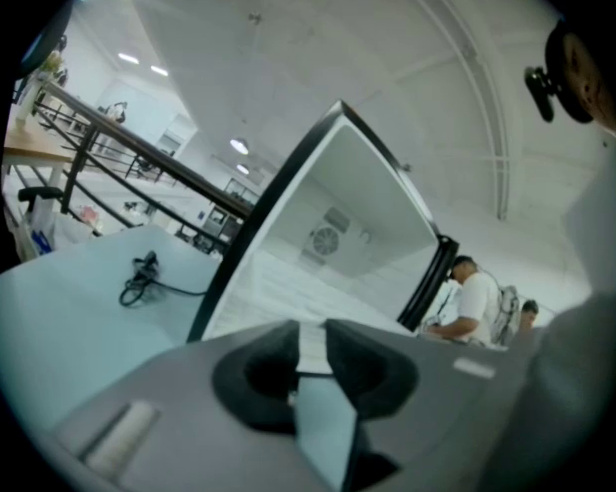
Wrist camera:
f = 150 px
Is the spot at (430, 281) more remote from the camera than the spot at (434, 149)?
Nope.
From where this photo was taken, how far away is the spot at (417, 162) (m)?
2.28 m.
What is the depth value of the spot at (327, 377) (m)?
0.32 m.
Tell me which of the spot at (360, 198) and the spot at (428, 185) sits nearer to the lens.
The spot at (360, 198).
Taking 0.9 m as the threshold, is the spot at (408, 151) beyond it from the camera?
Yep.
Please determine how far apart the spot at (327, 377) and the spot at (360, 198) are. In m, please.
0.48 m.
